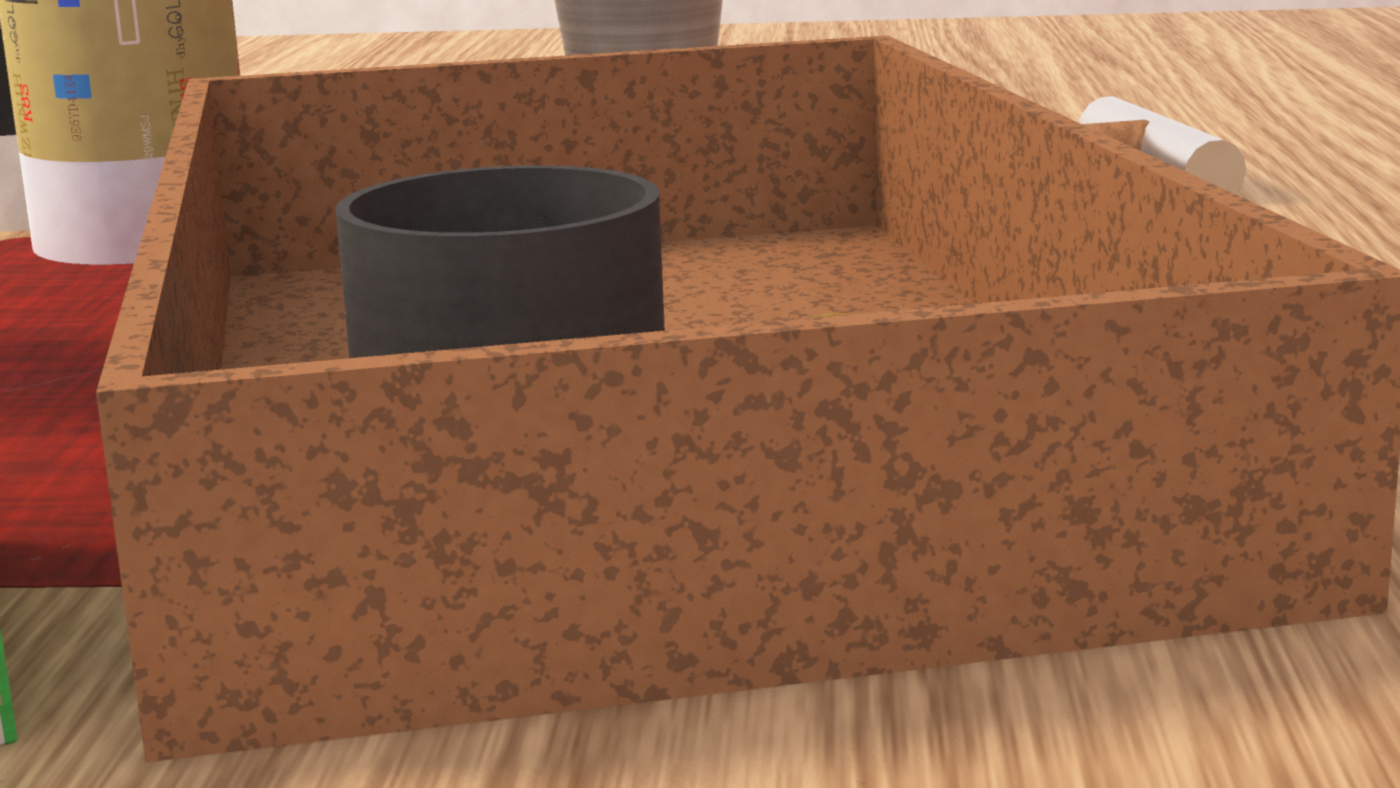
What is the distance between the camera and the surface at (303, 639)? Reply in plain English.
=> It's 38.5 centimeters away.
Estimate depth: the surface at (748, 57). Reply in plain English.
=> About 74.8 centimeters from the camera.
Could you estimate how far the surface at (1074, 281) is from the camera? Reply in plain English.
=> Somewhere near 57.5 centimeters.
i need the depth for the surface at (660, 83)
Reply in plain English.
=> The depth is 74.5 centimeters.
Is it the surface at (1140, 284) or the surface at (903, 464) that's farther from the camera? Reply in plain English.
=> The surface at (1140, 284) is deeper.
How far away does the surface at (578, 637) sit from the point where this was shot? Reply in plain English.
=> The surface at (578, 637) sits about 39.6 centimeters away.
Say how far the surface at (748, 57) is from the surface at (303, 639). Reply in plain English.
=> I'd say 41.3 centimeters.
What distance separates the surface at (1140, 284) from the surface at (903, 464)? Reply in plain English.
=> Around 15.6 centimeters.
